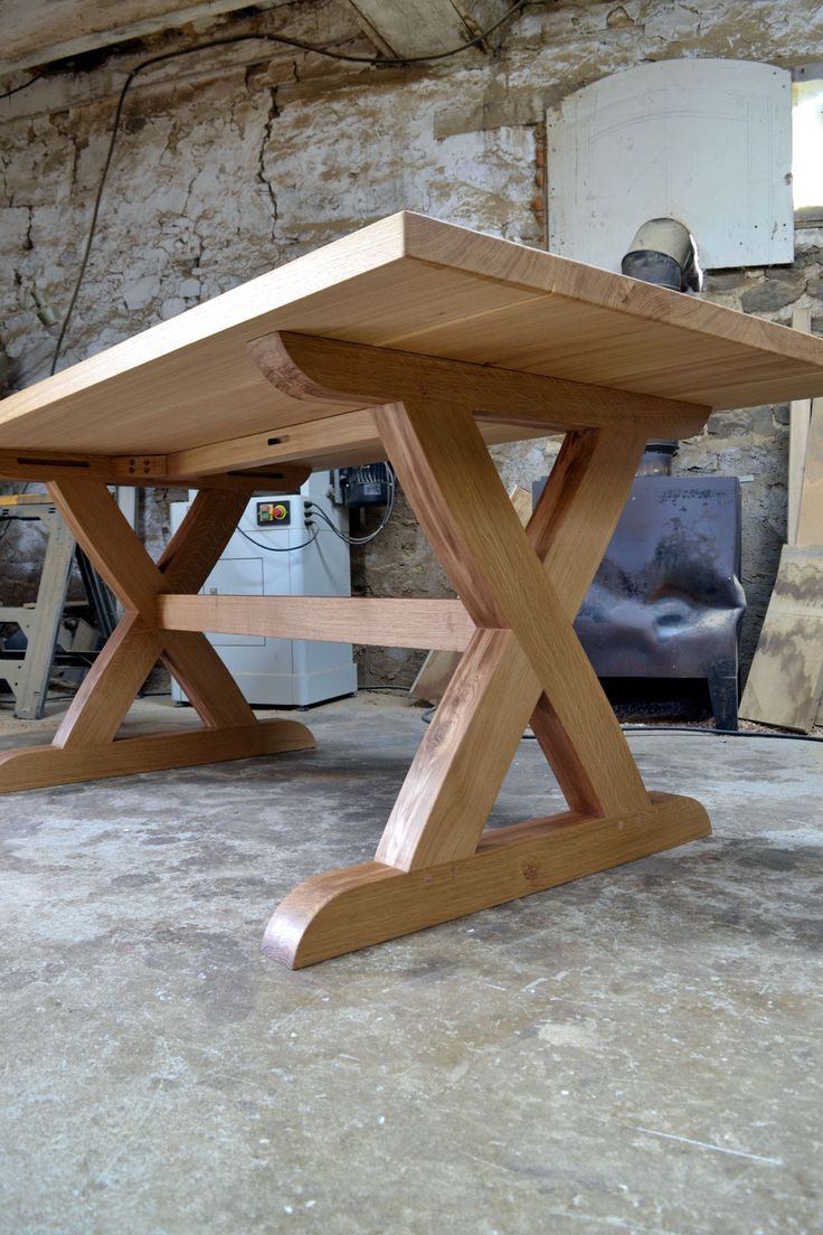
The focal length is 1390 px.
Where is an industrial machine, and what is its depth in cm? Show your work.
Position in the image: (283, 571)
Opposite edges: (283, 707), (287, 495)
Apparent span = sqrt((287 - 283)**2 + (707 - 495)**2) = 212 px
Physical span ~ 60.6 cm
Distance from the camera = focal length * physical span / apparent span = 1390 * 60.6 / 212 = 397.3 cm
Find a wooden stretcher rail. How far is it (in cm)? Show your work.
Position in the image: (324, 618)
Opposite edges: (157, 610), (473, 625)
Apparent span = sqrt((473 - 157)**2 + (625 - 610)**2) = 316 px
Physical span ~ 54.6 cm
Distance from the camera = focal length * physical span / apparent span = 1390 * 54.6 / 316 = 240.2 cm
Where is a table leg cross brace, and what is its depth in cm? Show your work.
Position in the image: (489, 677)
Opposite edges: (469, 366), (489, 904)
Apparent span = sqrt((489 - 469)**2 + (904 - 366)**2) = 538 px
Physical span ~ 80.2 cm
Distance from the camera = focal length * physical span / apparent span = 1390 * 80.2 / 538 = 207.2 cm
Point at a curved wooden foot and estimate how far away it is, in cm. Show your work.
Position in the image: (470, 878)
Opposite edges: (263, 941), (703, 811)
Apparent span = sqrt((703 - 263)**2 + (941 - 811)**2) = 459 px
Physical span ~ 67.1 cm
Distance from the camera = focal length * physical span / apparent span = 1390 * 67.1 / 459 = 203.2 cm
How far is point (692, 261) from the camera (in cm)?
384.4
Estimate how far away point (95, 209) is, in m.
4.713
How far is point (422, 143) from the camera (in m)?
4.229
